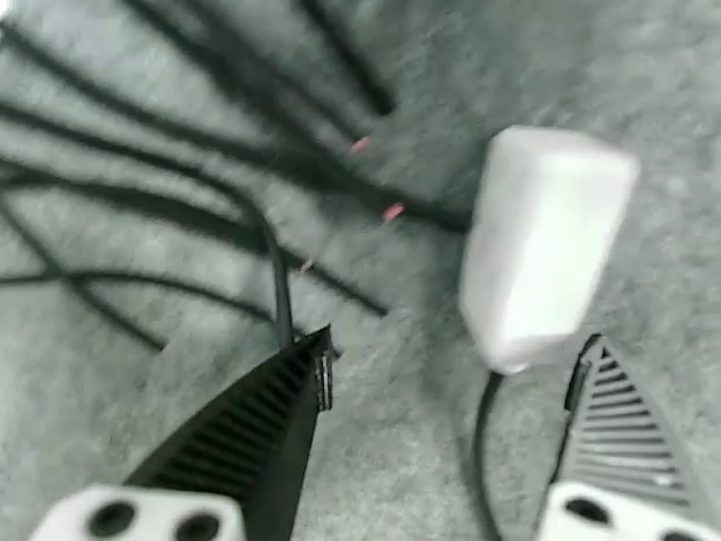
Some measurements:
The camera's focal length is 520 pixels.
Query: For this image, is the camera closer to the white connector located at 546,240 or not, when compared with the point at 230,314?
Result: Yes.
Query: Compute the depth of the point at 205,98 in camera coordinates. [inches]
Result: Approx. 5.3in.
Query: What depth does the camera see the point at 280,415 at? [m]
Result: Approx. 0.104m.
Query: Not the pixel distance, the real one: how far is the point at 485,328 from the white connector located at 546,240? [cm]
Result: Approx. 2.6cm.
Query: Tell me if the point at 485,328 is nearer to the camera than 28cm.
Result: Yes.
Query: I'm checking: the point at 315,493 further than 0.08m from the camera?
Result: Yes.
